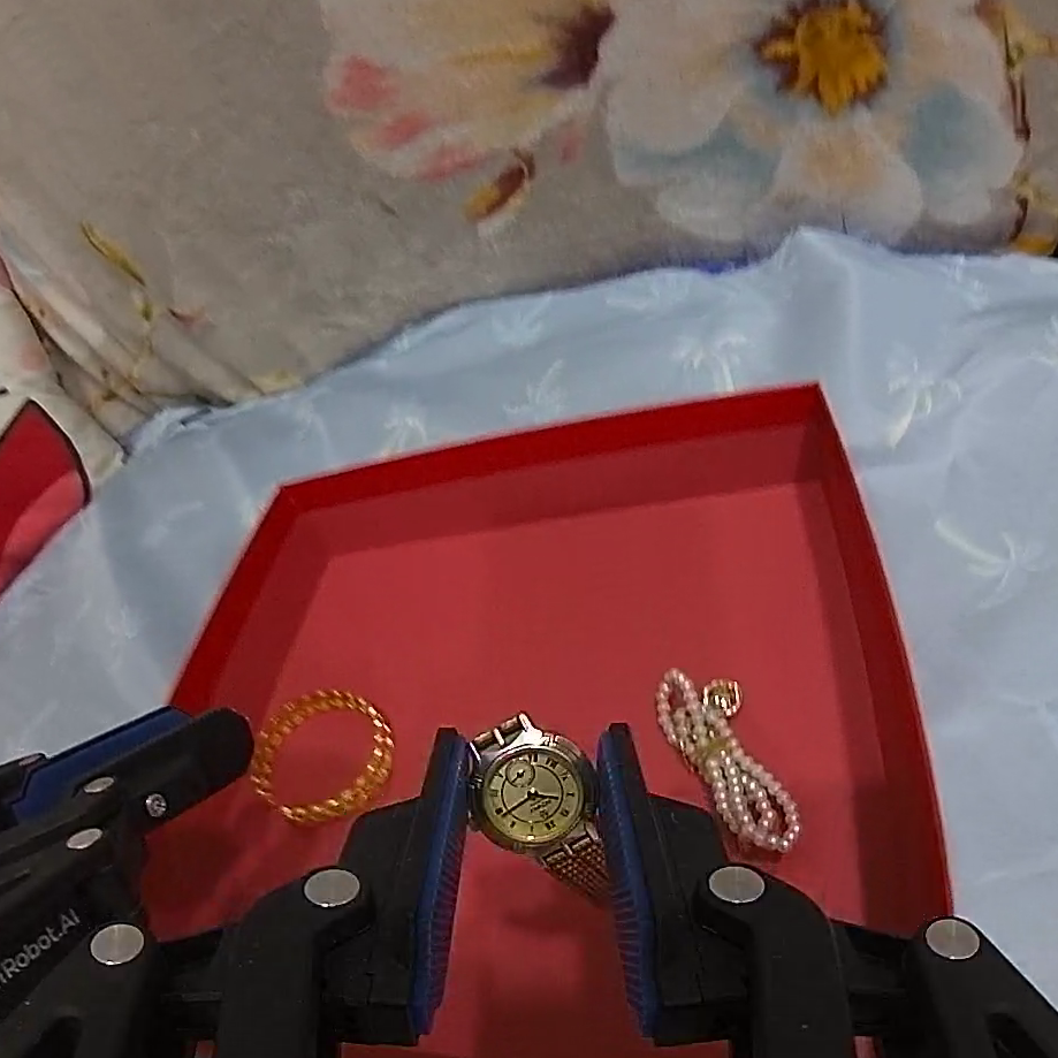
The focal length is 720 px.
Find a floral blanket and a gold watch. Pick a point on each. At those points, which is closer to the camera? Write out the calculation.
Floral blanket: pixel (278, 85), depth ≈ 30.8 cm
Gold watch: pixel (533, 791), depth ≈ 11.3 cm
Depths: 11.3 < 30.8
Answer: gold watch
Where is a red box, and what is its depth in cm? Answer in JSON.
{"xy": [540, 573], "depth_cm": 28.9}
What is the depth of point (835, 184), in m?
0.317
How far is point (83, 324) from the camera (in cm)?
48.3
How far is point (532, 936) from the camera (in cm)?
18.6
